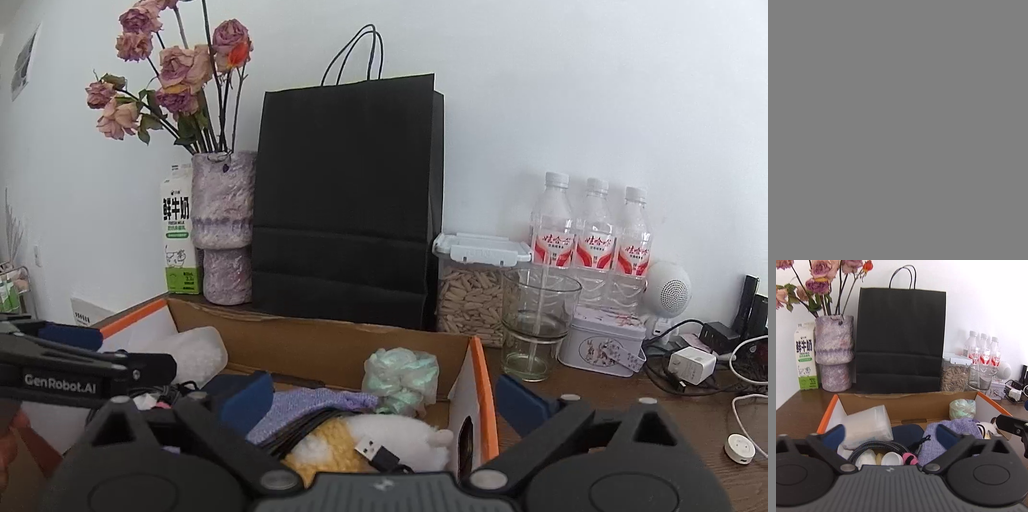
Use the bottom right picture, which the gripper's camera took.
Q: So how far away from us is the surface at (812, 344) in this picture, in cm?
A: 39.3 centimeters
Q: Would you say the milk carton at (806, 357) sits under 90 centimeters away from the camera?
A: Yes
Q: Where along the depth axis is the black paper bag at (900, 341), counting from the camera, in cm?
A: 40.2 centimeters
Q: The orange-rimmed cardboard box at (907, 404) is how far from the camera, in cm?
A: 29.9 centimeters
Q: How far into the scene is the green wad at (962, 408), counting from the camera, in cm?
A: 28.5 centimeters
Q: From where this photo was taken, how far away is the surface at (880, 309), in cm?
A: 36.9 centimeters
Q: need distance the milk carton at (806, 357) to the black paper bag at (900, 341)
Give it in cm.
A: 31.6 centimeters
